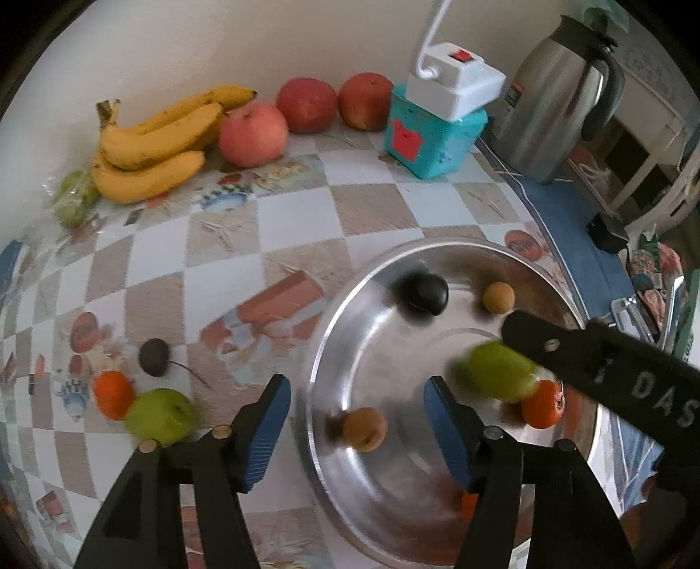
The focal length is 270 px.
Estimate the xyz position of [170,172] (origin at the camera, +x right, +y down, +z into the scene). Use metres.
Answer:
(-0.186, -0.137, 0.199)

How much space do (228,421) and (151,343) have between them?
0.250ft

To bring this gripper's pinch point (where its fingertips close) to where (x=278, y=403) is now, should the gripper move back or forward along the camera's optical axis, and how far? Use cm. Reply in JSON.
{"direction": "back", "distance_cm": 2.9}

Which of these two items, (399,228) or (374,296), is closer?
(374,296)

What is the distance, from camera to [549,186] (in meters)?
0.293

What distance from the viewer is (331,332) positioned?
0.487 ft

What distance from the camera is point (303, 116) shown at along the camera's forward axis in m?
0.237

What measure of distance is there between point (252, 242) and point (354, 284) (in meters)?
0.099

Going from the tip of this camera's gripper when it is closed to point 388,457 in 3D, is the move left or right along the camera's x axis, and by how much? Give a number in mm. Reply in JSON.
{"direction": "right", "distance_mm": 21}

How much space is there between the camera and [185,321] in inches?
6.72

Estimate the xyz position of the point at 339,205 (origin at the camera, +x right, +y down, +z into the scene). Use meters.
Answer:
(-0.013, -0.089, 0.222)

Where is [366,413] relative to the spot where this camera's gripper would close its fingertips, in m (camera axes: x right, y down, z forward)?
(0.007, 0.023, 0.010)

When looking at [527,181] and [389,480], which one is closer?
[389,480]

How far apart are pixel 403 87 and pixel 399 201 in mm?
119

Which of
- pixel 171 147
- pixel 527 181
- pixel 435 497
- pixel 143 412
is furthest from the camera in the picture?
pixel 527 181

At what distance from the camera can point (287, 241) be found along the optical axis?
0.665 feet

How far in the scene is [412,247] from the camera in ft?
0.568

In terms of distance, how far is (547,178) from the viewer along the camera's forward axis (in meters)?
0.285

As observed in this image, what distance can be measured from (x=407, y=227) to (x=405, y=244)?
2.13 inches

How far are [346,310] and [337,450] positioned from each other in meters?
0.082

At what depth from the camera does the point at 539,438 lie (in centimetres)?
15.9

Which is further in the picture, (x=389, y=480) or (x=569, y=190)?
(x=569, y=190)

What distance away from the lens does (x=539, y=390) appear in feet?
0.500

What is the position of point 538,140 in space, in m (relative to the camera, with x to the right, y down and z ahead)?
(0.251, -0.229, 0.248)

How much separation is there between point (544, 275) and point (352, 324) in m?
0.161

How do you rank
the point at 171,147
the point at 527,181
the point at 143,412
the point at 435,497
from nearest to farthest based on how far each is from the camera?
the point at 143,412 → the point at 435,497 → the point at 171,147 → the point at 527,181

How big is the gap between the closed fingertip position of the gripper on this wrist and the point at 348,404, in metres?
0.038
